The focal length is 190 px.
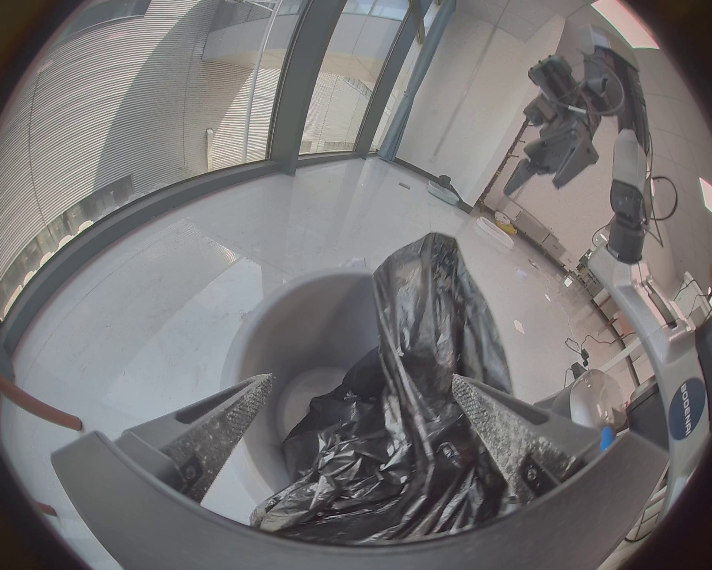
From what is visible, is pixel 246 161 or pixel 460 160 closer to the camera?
pixel 246 161

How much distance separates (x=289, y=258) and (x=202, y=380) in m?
0.393

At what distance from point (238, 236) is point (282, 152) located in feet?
2.046

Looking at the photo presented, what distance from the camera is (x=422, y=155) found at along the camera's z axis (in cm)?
238.0

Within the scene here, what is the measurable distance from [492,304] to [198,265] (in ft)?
3.521

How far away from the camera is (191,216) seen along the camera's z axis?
545 millimetres

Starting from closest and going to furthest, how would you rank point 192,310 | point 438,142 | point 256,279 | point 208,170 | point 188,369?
point 188,369
point 192,310
point 256,279
point 208,170
point 438,142

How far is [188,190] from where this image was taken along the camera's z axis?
553 millimetres

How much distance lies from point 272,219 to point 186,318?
0.469 metres

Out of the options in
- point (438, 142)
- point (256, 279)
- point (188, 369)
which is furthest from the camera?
point (438, 142)

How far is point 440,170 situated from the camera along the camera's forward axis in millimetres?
2402

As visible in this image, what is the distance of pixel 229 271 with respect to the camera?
1.492 feet

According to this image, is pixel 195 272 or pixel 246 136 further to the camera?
pixel 246 136

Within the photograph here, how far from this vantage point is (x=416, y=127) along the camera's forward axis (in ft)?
7.089

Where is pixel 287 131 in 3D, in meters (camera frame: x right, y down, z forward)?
(-0.343, -0.780, 0.783)

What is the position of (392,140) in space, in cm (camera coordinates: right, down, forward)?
(48.2, -190.4, 214.4)

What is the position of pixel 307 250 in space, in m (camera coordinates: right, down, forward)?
(-0.156, -0.115, 0.611)

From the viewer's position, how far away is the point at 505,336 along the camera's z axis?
1.976ft

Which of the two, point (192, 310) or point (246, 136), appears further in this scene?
point (246, 136)

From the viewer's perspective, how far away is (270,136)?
2.644ft

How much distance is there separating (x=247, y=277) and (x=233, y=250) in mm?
127

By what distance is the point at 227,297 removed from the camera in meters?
0.401

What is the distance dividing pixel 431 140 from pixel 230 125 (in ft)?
8.743
